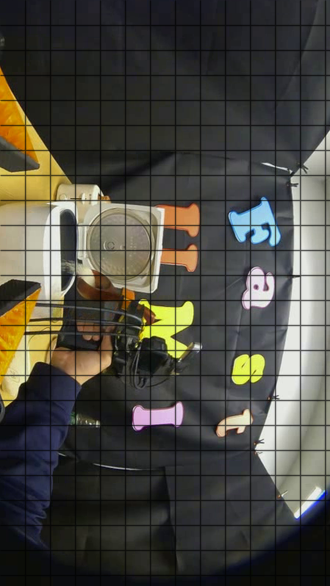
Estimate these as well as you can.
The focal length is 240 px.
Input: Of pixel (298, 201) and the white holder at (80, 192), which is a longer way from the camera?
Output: pixel (298, 201)
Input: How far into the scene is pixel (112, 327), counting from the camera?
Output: 0.358 metres
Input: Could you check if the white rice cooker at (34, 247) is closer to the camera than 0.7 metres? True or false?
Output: true
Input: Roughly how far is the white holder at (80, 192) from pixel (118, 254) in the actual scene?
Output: 0.269 metres
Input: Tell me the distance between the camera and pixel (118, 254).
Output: 0.599 metres
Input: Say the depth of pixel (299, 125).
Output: 0.701 metres
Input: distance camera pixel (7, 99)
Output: 0.058 metres
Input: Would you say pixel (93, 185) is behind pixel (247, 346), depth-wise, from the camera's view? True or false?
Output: false
